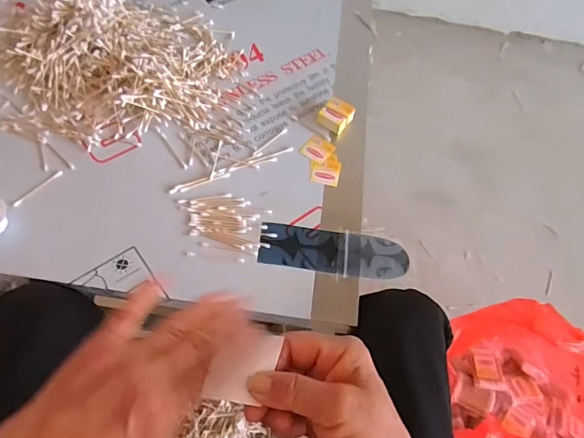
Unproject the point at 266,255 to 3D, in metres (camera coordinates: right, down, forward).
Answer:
(-0.033, 0.047, 0.557)

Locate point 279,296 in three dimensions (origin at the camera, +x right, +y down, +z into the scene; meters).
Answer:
(-0.016, 0.093, 0.531)

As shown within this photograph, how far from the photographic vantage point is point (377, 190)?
118.8 cm

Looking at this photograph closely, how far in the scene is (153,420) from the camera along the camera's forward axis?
0.256m

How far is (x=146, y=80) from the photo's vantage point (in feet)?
2.057

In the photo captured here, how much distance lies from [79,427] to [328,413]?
0.139 meters

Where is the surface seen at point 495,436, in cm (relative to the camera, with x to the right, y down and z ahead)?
(31.1, 33.3, 67.6)

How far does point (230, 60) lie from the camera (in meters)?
0.708

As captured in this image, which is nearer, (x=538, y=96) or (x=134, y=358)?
(x=134, y=358)

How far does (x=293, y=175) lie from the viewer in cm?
62.3

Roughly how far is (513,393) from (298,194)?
56.6cm

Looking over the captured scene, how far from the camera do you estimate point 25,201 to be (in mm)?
558

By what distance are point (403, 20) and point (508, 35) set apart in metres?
0.385

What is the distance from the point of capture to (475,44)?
1.502m

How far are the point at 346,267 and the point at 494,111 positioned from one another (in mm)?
1076

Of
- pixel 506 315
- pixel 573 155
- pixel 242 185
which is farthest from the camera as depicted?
pixel 573 155

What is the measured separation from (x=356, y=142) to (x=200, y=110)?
0.782ft

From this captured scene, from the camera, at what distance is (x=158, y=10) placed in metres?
0.748

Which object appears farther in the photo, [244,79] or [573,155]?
[573,155]

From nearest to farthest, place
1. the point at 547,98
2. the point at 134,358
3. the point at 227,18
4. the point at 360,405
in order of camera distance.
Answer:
the point at 360,405
the point at 134,358
the point at 227,18
the point at 547,98

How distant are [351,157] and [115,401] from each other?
480 millimetres

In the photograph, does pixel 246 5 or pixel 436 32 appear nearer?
pixel 246 5

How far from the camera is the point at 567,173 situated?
4.001 feet
